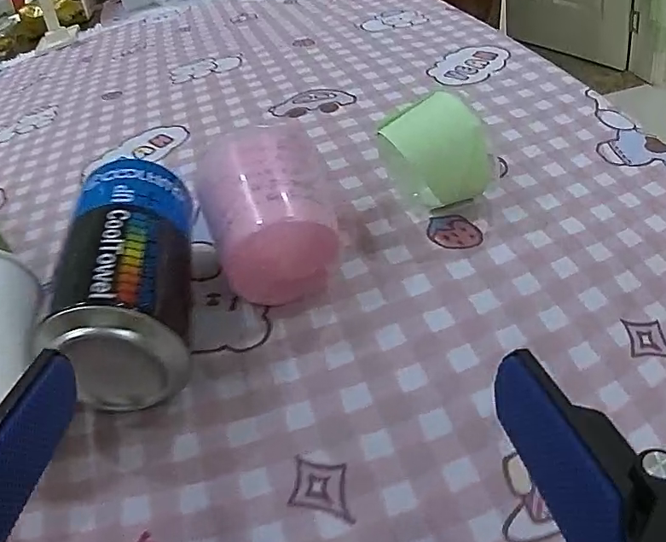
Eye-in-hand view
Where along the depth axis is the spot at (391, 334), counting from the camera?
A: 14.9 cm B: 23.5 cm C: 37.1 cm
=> B: 23.5 cm
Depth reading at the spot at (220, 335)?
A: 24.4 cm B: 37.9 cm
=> A: 24.4 cm
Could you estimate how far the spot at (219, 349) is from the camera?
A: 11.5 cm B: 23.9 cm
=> B: 23.9 cm
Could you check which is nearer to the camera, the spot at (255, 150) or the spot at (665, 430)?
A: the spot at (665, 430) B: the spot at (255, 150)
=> A: the spot at (665, 430)
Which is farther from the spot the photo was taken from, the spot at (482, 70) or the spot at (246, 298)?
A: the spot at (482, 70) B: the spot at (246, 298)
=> A: the spot at (482, 70)
